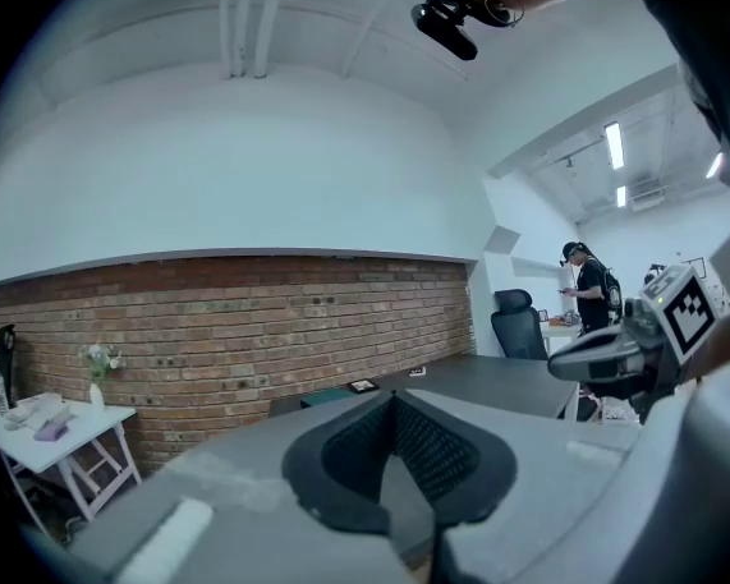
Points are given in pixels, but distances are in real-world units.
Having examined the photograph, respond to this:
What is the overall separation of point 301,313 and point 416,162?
121.5 centimetres

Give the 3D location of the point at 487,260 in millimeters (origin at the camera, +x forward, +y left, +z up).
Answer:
(1188, -862, 228)

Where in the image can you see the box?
[333, 396]

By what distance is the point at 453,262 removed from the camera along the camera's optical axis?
130.5cm

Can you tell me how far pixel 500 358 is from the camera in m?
0.894

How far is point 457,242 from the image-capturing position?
46.11 inches

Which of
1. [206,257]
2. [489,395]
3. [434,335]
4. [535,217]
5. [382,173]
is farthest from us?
[535,217]

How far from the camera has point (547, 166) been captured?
1.758m

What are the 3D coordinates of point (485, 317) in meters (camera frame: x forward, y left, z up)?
(1.200, -0.845, -0.184)

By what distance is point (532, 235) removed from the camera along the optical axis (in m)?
1.649

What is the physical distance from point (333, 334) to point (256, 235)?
22.23 inches

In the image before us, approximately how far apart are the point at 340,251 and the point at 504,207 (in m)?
1.244

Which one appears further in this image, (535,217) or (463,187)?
(535,217)

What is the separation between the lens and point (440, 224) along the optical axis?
1134 millimetres

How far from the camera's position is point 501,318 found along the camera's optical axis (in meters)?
1.046

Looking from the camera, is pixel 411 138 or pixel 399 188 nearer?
pixel 399 188

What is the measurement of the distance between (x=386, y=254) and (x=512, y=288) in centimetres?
106.2

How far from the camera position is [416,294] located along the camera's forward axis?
114.8 cm
